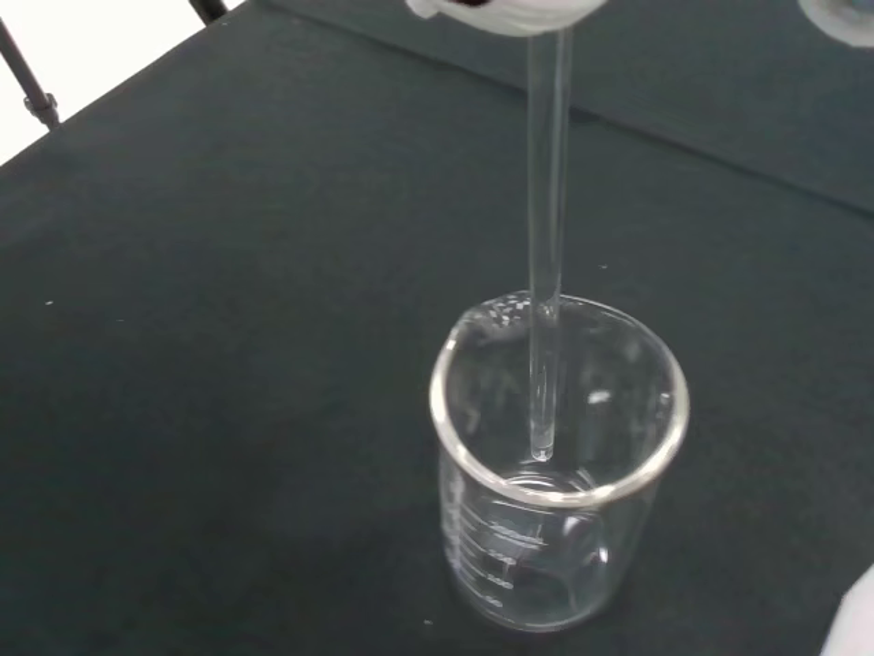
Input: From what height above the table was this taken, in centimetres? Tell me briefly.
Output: It's 27.7 cm up.
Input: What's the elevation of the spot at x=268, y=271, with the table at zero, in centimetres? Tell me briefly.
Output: Its height is 0.0 cm.
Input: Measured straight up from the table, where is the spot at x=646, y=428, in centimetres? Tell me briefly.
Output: It's 7.8 cm up.
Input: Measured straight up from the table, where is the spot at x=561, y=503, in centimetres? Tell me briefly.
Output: Its height is 9.3 cm.
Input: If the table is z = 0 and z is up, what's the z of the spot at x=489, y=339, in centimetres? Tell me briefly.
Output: It's 8.5 cm up.
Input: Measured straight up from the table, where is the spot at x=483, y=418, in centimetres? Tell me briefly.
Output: Its height is 6.1 cm.
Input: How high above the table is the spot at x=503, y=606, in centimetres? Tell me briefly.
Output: It's 1.8 cm up.
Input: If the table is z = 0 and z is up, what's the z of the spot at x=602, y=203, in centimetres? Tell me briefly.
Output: It's 0.0 cm up.
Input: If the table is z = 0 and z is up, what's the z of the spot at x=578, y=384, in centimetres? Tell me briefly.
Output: It's 6.6 cm up.
